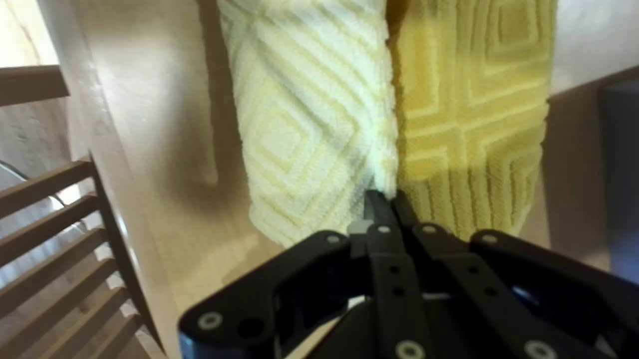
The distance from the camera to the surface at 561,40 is 8.1 inches.
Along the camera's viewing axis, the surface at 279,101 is 6.7 inches out.
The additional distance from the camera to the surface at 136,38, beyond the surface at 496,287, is 4.4 inches.
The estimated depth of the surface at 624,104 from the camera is 7.9 inches.
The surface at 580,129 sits 8.7 inches from the camera.
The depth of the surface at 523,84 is 6.7 inches.
